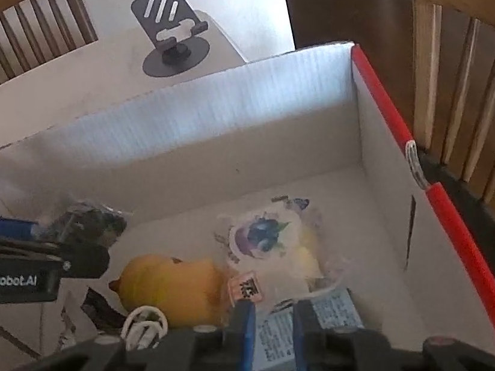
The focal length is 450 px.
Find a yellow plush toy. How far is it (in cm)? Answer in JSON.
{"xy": [185, 291], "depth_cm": 24.8}
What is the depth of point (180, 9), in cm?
45.5
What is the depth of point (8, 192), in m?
0.293
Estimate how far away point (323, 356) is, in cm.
10.0
